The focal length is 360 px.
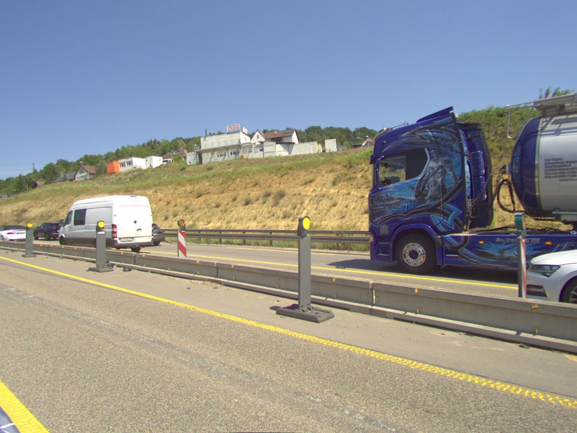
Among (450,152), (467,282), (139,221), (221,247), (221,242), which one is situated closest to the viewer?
(467,282)

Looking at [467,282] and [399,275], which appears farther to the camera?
[399,275]

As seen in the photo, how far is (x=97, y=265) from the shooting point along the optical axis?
11.9 metres

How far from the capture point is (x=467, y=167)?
8.66 meters

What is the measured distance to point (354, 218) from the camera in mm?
21284

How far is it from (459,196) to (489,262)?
1.57 metres

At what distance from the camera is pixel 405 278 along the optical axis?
8.63 metres

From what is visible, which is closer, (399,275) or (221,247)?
(399,275)

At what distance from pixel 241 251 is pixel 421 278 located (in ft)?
32.1

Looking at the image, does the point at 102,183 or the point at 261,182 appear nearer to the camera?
the point at 261,182

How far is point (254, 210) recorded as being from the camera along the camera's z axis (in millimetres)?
27671

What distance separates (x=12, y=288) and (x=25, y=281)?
3.07ft

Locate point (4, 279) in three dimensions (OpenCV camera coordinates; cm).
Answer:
(-743, 161, 891)

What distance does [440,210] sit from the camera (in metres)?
9.09

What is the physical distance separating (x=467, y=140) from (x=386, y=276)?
364 centimetres

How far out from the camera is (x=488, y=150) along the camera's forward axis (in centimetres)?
843

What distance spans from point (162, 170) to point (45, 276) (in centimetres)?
6193

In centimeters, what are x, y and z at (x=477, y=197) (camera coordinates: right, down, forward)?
(429, -43, 854)

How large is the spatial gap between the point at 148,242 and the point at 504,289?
12.9 m

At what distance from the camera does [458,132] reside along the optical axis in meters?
8.81

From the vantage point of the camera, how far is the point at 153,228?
50.5ft

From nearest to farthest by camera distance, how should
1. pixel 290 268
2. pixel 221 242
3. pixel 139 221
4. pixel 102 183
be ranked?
pixel 290 268 → pixel 139 221 → pixel 221 242 → pixel 102 183

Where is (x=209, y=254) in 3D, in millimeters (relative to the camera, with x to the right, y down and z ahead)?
(-3519, 1615, 15714)
